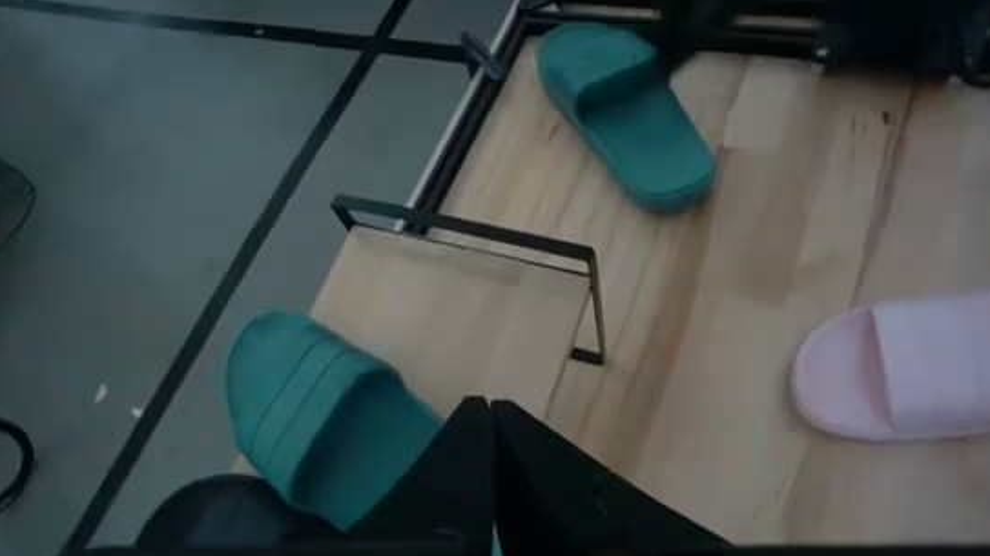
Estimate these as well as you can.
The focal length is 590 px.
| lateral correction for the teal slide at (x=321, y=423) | Left |
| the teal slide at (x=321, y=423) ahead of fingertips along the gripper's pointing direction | 8.0 in |
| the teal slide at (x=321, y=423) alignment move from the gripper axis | 3.0 in left and 4.4 in down |
